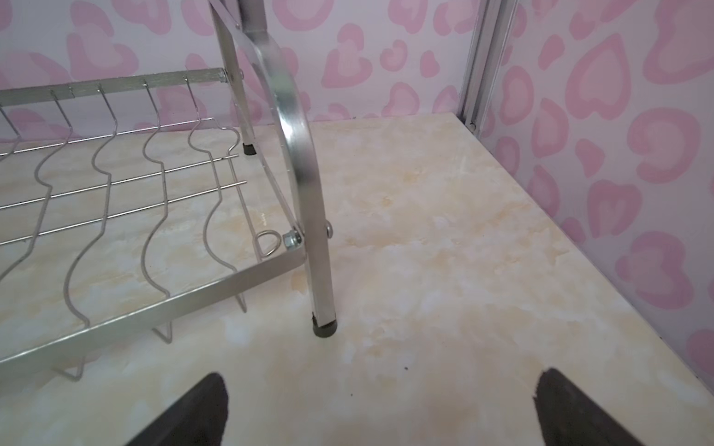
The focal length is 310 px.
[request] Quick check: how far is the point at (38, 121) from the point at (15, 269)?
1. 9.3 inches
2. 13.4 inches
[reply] 1. 9.3 inches
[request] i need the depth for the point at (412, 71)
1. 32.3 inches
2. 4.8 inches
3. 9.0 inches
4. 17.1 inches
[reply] 4. 17.1 inches
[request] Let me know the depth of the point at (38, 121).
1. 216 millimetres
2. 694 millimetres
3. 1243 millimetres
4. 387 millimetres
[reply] 4. 387 millimetres
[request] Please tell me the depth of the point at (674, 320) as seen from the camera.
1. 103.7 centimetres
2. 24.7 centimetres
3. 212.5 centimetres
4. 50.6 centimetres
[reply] 2. 24.7 centimetres
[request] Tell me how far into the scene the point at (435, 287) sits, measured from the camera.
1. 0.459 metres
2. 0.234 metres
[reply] 2. 0.234 metres
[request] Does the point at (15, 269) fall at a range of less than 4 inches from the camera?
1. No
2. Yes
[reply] 1. No
